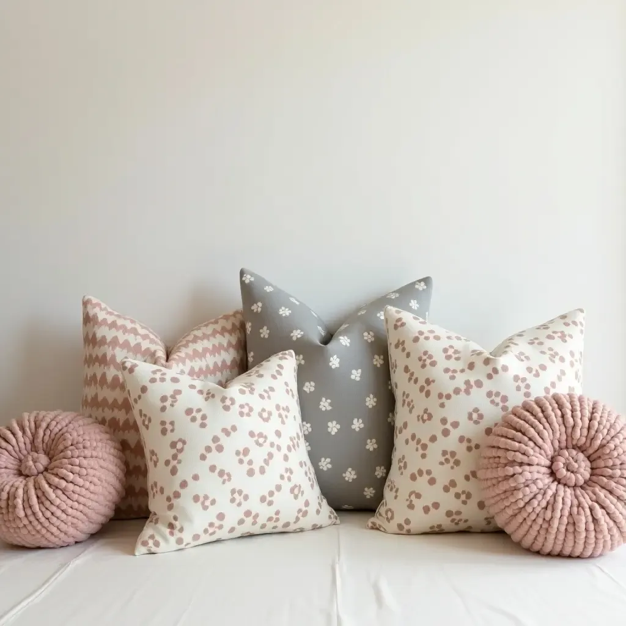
1. From this vantage point, how far off is the pink chevron pillow seen at [146, 345]?
A. 7.3 feet
B. 4.3 feet
C. 12.5 feet
A. 7.3 feet
2. Which is nearer to the camera, would you say: the spot at pixel [401, 249] or the cream pillow with brown dots seen at [461, 414]?
A. the cream pillow with brown dots seen at [461, 414]
B. the spot at pixel [401, 249]
A. the cream pillow with brown dots seen at [461, 414]
3. How far is the pink chevron pillow seen at [146, 345] to the cream pillow with brown dots seen at [461, 414]?
A. 2.4 feet
B. 4.0 feet
A. 2.4 feet
4. In the actual world, the gray pillow seen at [336, 382] is how far from the spot at pixel [47, 255]?
A. 5.7 feet
B. 2.6 feet
B. 2.6 feet
